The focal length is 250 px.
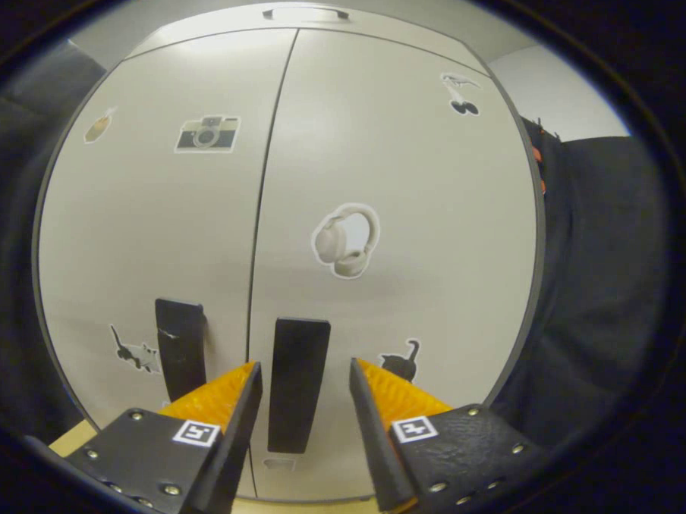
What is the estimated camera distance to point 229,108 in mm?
114

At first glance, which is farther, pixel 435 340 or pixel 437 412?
pixel 435 340

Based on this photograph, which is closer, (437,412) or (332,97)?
(437,412)

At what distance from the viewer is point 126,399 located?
0.339 ft

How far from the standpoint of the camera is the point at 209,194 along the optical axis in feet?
0.376

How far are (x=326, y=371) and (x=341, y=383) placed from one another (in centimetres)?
1.5

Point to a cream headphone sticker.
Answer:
(346, 240)

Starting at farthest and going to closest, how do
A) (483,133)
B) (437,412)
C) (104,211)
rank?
1. (483,133)
2. (104,211)
3. (437,412)

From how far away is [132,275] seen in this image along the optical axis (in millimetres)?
107

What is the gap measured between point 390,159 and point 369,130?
2.5 centimetres

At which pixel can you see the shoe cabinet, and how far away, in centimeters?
(423, 211), 13.5 centimeters

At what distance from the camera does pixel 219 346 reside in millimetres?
118

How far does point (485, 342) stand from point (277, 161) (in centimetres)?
19.6

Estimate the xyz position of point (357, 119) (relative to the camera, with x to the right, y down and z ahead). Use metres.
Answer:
(0.013, -0.095, 0.128)

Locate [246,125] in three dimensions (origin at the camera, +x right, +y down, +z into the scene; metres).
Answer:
(-0.053, -0.089, 0.116)

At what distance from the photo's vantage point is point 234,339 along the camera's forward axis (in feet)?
0.393

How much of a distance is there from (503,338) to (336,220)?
166mm

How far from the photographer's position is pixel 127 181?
104mm

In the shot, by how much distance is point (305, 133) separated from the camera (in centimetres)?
12.3
